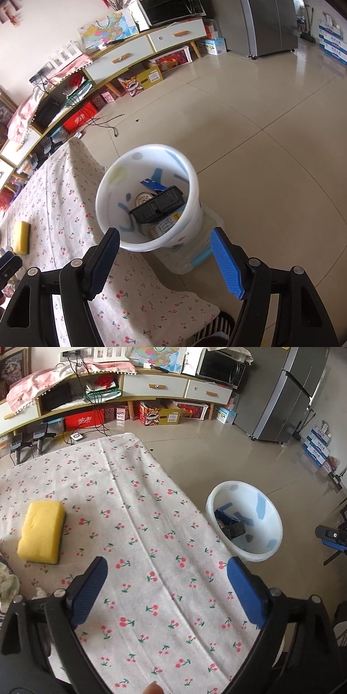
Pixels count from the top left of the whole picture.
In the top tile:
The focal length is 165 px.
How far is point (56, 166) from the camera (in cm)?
37.7
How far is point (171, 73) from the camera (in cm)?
102.4
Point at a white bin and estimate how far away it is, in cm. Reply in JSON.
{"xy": [148, 197], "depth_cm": 36.1}
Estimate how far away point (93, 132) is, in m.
0.971
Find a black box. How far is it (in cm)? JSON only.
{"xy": [157, 206], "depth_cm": 33.1}
